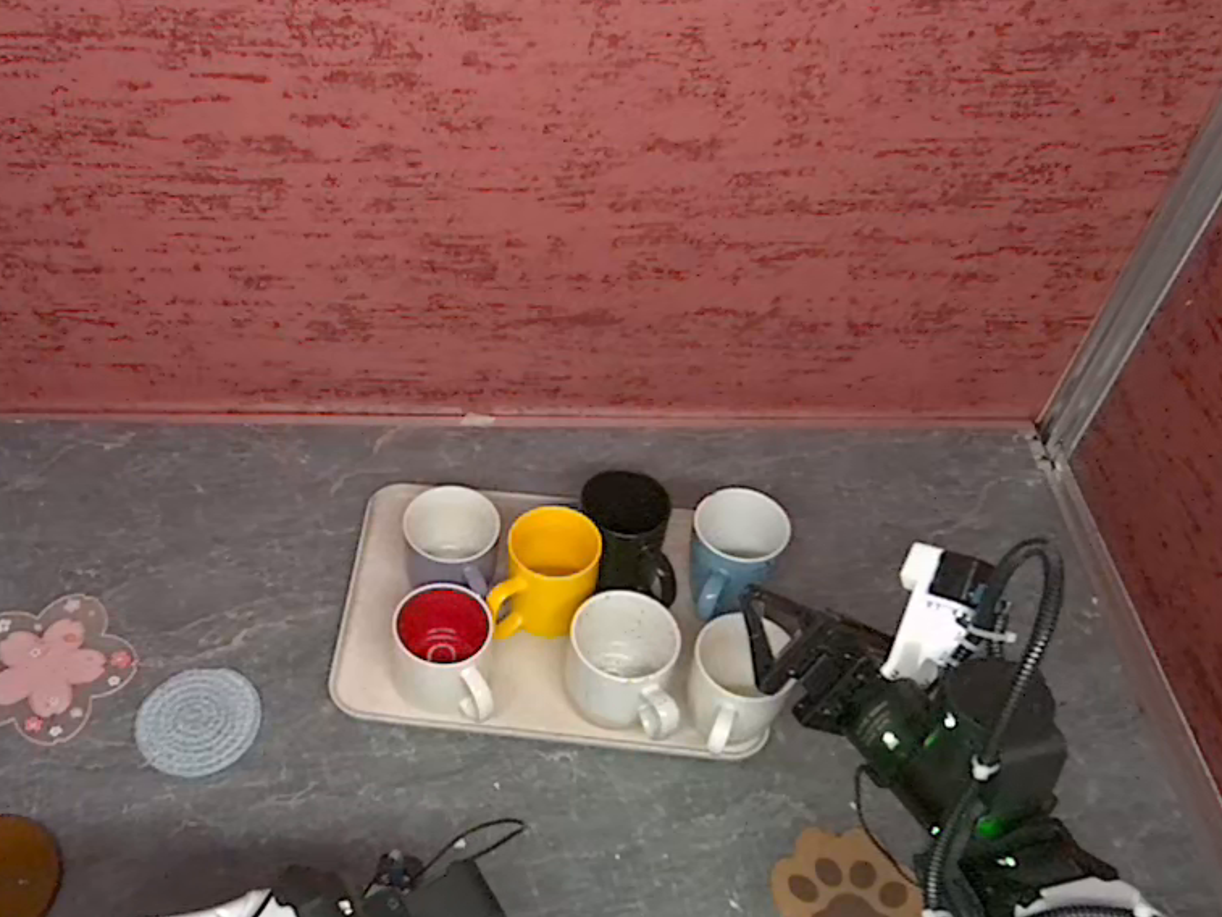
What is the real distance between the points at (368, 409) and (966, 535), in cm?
62.4
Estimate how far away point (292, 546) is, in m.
1.138
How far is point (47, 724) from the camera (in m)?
1.012
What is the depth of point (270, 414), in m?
1.274
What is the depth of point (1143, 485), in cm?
113.8
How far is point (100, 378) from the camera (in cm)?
123.5
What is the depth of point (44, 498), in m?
1.187
